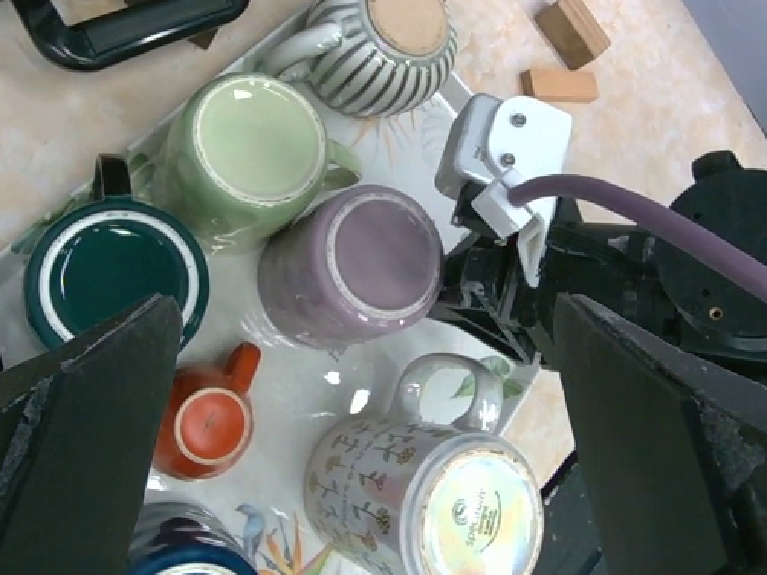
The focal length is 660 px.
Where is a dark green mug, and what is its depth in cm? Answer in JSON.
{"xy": [116, 253], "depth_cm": 30.4}
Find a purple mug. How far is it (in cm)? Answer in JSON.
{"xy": [350, 265], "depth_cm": 33.6}
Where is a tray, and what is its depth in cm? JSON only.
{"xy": [313, 386], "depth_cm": 41.8}
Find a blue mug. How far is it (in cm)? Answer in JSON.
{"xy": [184, 551], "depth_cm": 29.1}
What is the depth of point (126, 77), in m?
0.415
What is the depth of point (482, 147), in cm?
26.1
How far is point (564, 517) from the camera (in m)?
0.486
